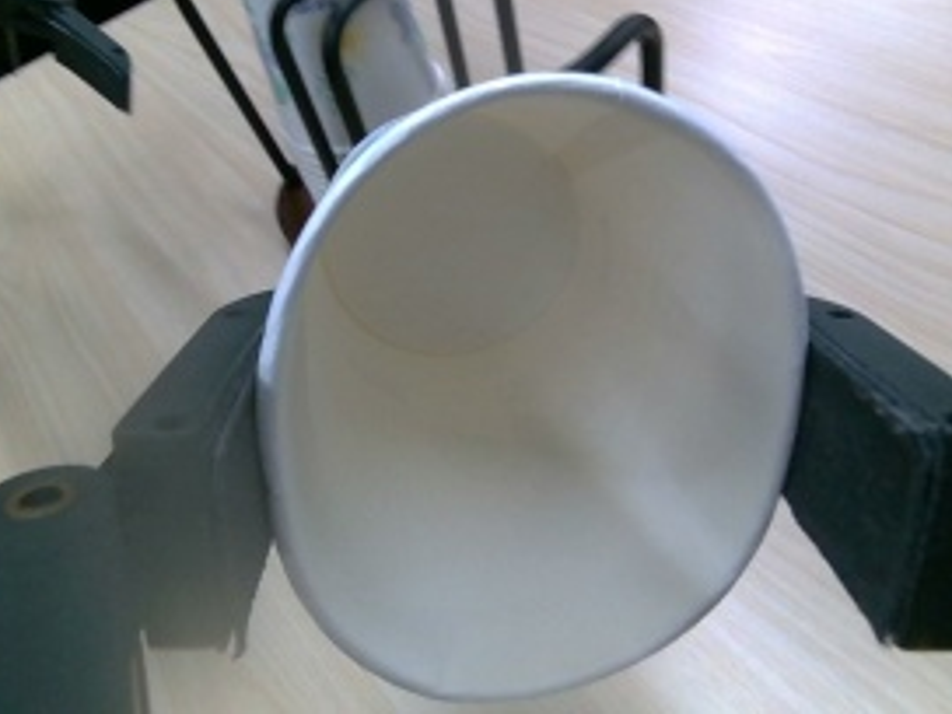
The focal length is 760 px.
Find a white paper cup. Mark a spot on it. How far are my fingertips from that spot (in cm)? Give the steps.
Where the fingertips would meet: pixel (524, 337), depth ≈ 11.2 cm
White paper cup: pixel (533, 351), depth ≈ 14.4 cm
Forward = object depth − fingertip depth = 14.4 − 11.2 = 3.2 cm
Right of the fingertips ≈ 0.4 cm
Down from the fingertips ≈ 0.5 cm
Total distance = √(forward² + right² + down²) = √(3.2² + 0.4² + 0.5²) = 3.3 cm
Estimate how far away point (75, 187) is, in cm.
42.3
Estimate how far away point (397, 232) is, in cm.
13.7
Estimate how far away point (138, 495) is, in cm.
6.7
